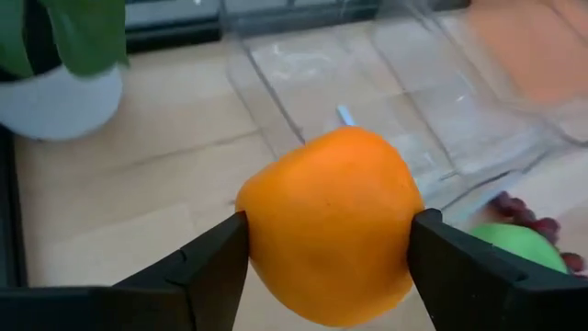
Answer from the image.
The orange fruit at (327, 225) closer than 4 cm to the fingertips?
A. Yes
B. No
A
